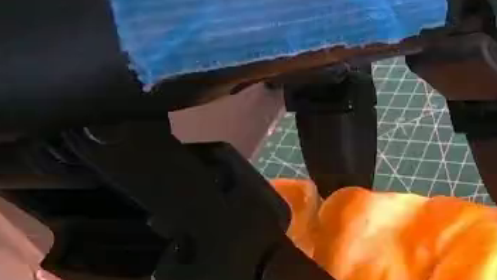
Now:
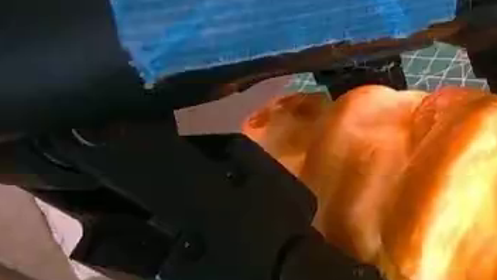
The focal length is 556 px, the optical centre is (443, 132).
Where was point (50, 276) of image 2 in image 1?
out of view
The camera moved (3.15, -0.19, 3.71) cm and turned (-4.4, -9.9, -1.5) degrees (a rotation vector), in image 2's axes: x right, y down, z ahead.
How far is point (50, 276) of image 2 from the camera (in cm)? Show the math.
Same point in image 1: out of view, so can't triangulate
Estimated depth ≈ 59.6 cm
